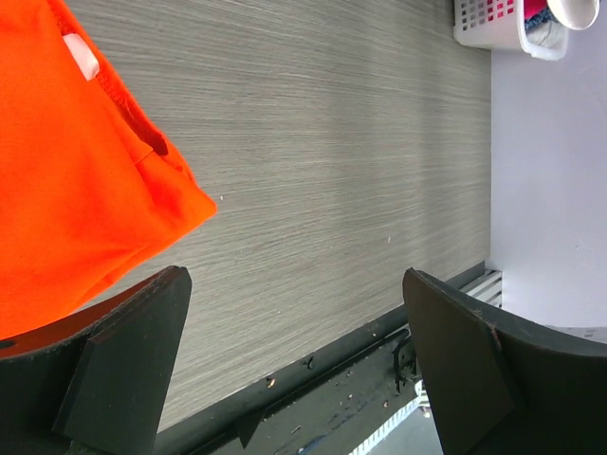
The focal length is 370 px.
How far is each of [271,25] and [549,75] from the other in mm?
573

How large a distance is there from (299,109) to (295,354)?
24.4 centimetres

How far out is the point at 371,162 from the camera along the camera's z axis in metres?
0.444

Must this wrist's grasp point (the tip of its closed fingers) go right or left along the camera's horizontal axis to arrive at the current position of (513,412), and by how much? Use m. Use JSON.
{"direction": "right", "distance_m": 0.045}

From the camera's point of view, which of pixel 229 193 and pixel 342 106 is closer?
pixel 229 193

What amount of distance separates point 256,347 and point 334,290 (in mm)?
112

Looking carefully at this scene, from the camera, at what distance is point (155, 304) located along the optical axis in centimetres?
11.3

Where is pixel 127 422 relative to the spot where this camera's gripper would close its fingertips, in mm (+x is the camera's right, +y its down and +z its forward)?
(-42, 31, -54)

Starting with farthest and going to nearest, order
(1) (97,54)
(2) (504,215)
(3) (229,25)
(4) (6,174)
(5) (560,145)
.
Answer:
(2) (504,215) > (5) (560,145) > (3) (229,25) > (1) (97,54) > (4) (6,174)

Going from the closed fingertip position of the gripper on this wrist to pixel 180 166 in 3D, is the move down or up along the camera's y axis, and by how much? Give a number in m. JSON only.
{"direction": "up", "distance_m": 0.062}

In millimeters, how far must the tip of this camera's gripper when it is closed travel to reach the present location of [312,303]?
248

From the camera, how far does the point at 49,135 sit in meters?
0.184

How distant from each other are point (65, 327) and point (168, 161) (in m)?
0.180

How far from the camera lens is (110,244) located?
0.220 m

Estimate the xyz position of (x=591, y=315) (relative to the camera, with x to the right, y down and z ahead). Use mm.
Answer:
(531, 159, 682)

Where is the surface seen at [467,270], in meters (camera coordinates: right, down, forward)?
(0.299, 0.076, 0.683)

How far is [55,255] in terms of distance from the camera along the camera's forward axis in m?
0.205

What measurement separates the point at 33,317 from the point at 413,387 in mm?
491

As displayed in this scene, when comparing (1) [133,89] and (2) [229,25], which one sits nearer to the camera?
(1) [133,89]

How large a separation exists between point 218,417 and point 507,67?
0.746 meters

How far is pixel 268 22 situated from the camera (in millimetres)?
329

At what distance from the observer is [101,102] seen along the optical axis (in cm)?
21.3

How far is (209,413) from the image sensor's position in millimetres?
329

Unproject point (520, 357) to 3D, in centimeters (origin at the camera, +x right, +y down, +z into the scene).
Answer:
(4.1, 2.5, 7.0)

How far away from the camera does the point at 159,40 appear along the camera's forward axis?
0.864ft

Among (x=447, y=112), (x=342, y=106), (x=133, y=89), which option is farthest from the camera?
(x=447, y=112)

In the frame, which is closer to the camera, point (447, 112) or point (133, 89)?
point (133, 89)
